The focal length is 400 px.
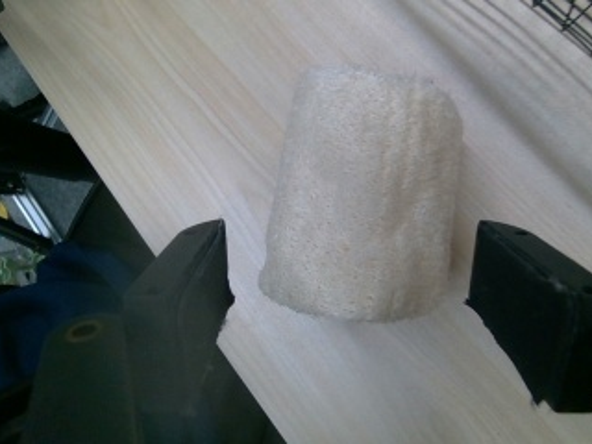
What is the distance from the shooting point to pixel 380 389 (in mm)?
181

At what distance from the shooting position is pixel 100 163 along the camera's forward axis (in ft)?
0.840

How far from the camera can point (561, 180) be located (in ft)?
0.471

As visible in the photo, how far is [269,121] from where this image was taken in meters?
0.200

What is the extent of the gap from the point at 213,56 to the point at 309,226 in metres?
0.133

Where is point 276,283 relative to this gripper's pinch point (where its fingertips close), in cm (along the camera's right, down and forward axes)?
(-2.0, 1.4, 2.0)

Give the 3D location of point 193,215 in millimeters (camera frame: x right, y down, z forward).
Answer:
(-56, -4, 225)

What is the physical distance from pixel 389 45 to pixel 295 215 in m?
0.093

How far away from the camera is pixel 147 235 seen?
0.792 ft

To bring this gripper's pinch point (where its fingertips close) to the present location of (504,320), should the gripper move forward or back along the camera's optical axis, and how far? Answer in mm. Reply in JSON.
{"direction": "back", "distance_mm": 24}

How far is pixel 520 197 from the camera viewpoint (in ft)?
0.493

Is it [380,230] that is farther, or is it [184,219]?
[184,219]

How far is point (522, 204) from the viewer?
0.150 metres

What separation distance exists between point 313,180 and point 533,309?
7.1cm

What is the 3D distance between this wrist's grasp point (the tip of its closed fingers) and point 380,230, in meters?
0.014

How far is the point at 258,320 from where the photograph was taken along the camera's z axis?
21.0cm

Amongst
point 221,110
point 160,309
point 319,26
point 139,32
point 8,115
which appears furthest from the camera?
point 8,115

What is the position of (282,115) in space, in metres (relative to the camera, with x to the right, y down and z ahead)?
(-0.006, -0.052, 0.196)

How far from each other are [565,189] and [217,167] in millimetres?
160

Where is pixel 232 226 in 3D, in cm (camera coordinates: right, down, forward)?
(-3.3, 0.2, 21.3)

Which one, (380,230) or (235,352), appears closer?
(380,230)

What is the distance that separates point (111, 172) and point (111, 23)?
0.090 metres

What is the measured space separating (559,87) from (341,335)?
136 millimetres

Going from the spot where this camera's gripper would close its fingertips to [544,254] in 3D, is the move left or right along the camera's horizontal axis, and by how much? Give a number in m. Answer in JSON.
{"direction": "right", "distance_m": 0.037}

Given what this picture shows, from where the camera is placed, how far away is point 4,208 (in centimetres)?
140.9

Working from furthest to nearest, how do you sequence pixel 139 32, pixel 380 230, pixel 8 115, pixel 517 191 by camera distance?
1. pixel 8 115
2. pixel 139 32
3. pixel 517 191
4. pixel 380 230

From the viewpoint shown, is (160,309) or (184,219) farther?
(184,219)
